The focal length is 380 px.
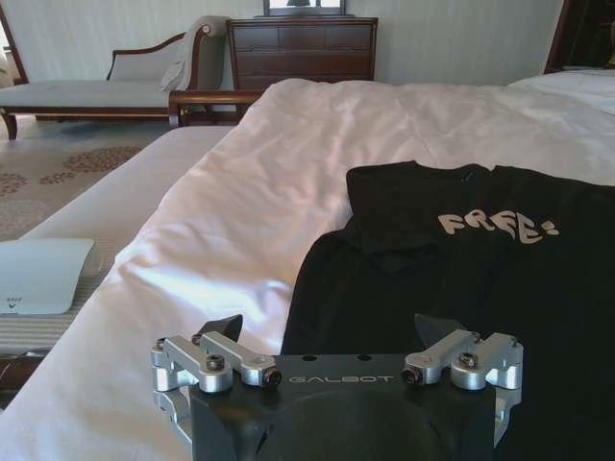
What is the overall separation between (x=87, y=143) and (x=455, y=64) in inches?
124.67

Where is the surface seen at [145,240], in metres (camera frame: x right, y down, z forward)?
(-0.193, 0.007, 0.445)

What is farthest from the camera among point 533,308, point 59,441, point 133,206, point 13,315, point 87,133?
point 87,133

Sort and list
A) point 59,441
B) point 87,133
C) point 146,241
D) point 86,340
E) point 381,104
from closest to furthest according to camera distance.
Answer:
point 59,441
point 86,340
point 146,241
point 381,104
point 87,133

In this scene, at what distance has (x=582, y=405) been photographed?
286mm

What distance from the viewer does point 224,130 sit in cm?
164.8

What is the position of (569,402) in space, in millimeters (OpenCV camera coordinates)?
(200, 130, 288)

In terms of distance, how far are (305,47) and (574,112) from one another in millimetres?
2302

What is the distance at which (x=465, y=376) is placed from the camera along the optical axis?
12.2 cm

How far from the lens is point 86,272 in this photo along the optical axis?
0.704 m

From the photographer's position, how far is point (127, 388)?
0.288 m

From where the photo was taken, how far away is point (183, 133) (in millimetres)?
1623

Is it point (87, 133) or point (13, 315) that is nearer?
point (13, 315)

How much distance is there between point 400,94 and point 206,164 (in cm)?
90.6

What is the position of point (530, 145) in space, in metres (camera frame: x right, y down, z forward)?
(0.493, -0.199, 0.836)

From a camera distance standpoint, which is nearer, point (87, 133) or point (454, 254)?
point (454, 254)

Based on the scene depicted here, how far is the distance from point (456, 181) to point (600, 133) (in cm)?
53.8

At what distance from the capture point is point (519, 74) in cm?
331.1

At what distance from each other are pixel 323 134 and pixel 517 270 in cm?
60.0

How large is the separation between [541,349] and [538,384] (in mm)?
45

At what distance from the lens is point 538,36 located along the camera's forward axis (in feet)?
10.402

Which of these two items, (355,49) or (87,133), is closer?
(355,49)

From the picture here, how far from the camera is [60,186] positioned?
2.261 metres
